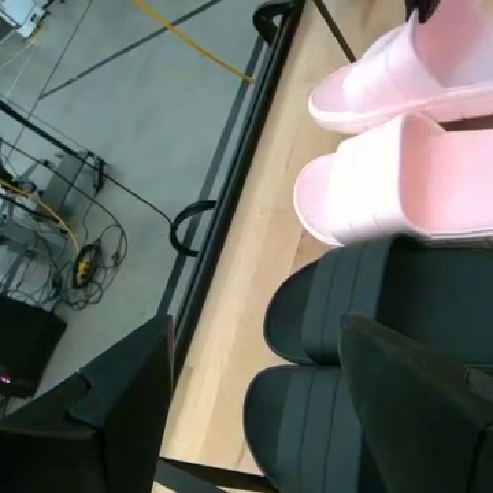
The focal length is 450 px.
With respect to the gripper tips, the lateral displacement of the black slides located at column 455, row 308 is 6 inches right.
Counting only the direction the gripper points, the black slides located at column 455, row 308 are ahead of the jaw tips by 6 inches.
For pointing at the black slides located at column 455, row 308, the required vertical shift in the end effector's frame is down.
